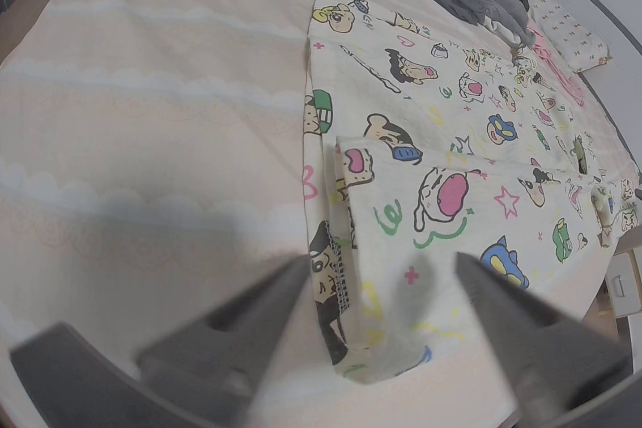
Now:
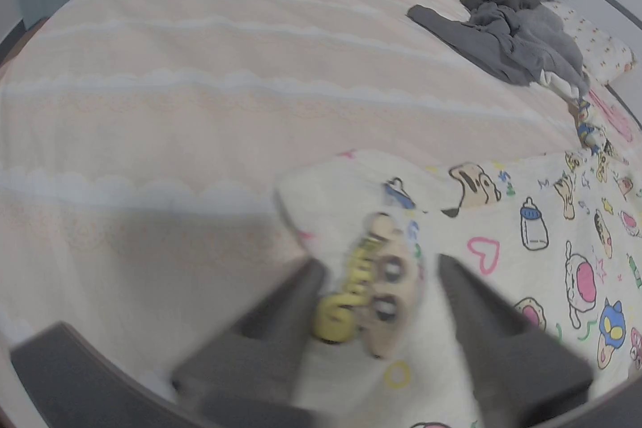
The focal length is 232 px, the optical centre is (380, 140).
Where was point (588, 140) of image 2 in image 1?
[515, 63]
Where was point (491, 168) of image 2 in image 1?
[418, 24]
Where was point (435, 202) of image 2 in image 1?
[383, 18]
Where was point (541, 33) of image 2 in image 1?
out of view
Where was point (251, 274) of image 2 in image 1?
[307, 9]
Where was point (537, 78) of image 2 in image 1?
[482, 21]
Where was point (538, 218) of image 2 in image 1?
[444, 52]
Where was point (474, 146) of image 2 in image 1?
[413, 19]
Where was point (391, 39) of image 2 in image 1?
out of view
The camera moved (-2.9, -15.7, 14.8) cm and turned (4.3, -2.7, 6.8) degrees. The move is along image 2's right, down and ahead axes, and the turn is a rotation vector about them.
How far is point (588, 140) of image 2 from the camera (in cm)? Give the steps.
Match in image 1: (515, 63)
Lens distortion: too large to triangulate
Depth by eye ≈ 26.9 cm
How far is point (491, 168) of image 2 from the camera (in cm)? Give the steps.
Match in image 1: (418, 24)
Lens distortion: too large to triangulate
Depth by eye ≈ 15.0 cm
